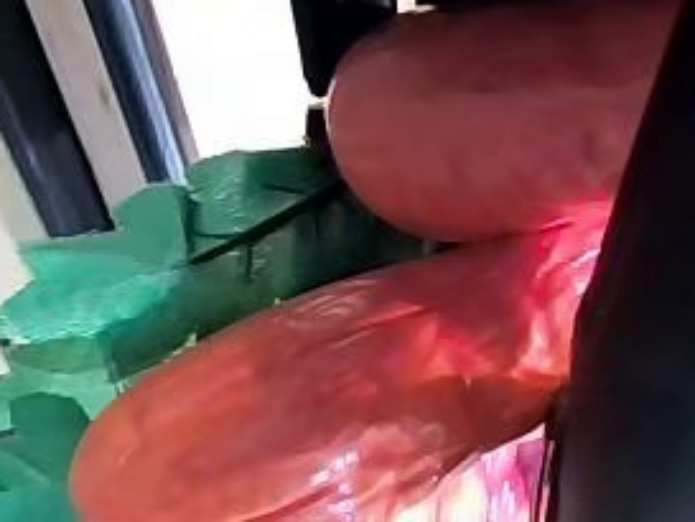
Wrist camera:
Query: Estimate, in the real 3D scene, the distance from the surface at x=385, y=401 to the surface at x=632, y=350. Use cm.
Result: 3.0 cm
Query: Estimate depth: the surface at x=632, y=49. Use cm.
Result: 7.6 cm
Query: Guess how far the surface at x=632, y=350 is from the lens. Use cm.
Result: 6.8 cm
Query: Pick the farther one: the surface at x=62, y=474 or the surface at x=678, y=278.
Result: The surface at x=62, y=474
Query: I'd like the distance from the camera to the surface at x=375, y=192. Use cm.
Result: 9.5 cm
